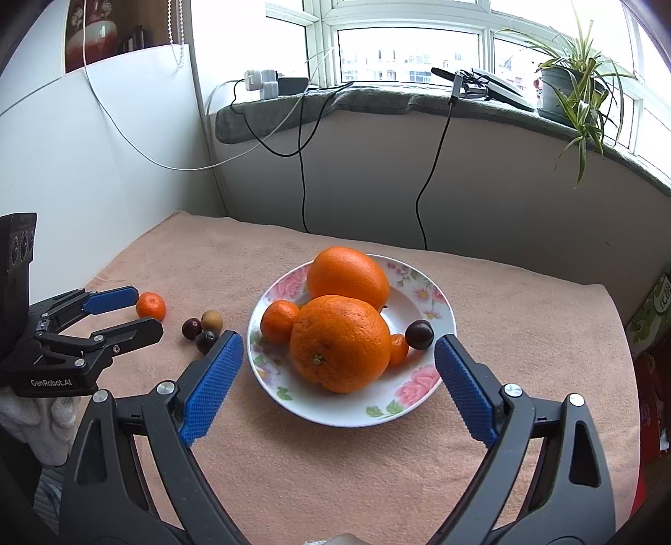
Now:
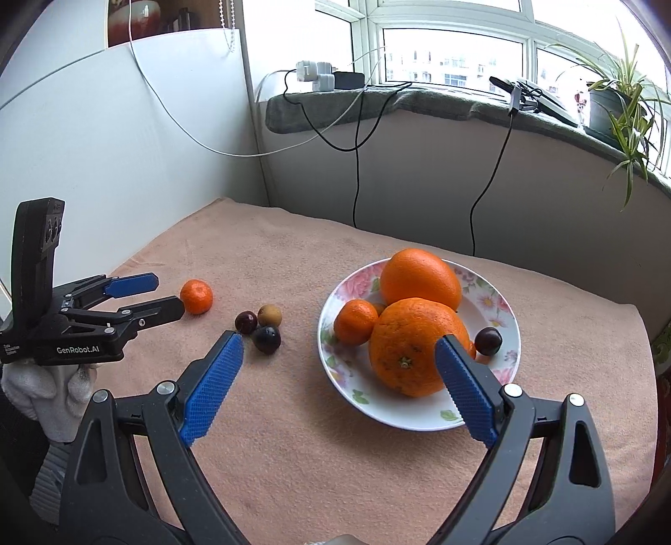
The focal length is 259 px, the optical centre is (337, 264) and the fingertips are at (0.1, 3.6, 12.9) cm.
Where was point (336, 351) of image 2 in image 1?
[265, 350]
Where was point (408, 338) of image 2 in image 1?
[317, 335]
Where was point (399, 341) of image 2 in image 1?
[310, 338]
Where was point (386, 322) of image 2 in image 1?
[300, 320]
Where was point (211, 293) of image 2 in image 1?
[163, 304]
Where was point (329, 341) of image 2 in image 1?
[258, 342]
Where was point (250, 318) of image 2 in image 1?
[194, 325]
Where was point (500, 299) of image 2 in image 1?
[436, 291]
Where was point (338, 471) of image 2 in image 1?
[272, 465]
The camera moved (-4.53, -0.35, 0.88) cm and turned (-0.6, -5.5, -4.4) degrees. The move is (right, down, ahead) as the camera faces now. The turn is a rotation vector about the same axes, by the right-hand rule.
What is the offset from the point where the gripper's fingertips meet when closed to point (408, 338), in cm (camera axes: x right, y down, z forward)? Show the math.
Same point in image 1: (317, 335)
Lens distortion: small
Corrected for the turn = (317, 335) rotated by (0.6, 5.5, 4.4) degrees = (337, 331)
Shift in x = 337 - 408 = -71 px
Pixels from centre = 337 - 337 = 0 px
Depth = (focal length * move right - pixels from centre * move ahead) / shift = (259 * (-4.53) - 0 * 0.88) / (-71) = (-1173.27 - 0) / (-71) = -1173.27 / (-71) = 16.5 cm
Right of the camera ≈ 4.8 cm
Down from the camera ≈ 4.9 cm
Offset = (right, down, depth) - fingertips = (4.8, 4.9, 16.5) - (0.1, 3.6, 12.9) = (4.7, 1.3, 3.6) cm
Between the fingers? no
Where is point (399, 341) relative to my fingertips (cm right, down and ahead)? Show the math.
Same point in image 1: (310, 338)
Lens distortion: small
Corrected for the turn = (310, 338) rotated by (0.6, 5.5, 4.4) degrees = (330, 333)
Shift in x = 330 - 399 = -69 px
Pixels from centre = 330 - 337 = -7 px
Depth = (focal length * move right - pixels from centre * move ahead) / shift = (259 * (-4.53) - (-7) * 0.88) / (-69) = (-1173.27 - (-6.16)) / (-69) = -1167.11 / (-69) = 16.9 cm
Right of the camera ≈ 4.3 cm
Down from the camera ≈ 5.2 cm
Offset = (right, down, depth) - fingertips = (4.3, 5.2, 16.9) - (0.1, 3.6, 12.9) = (4.2, 1.6, 4.0) cm
Between the fingers? no
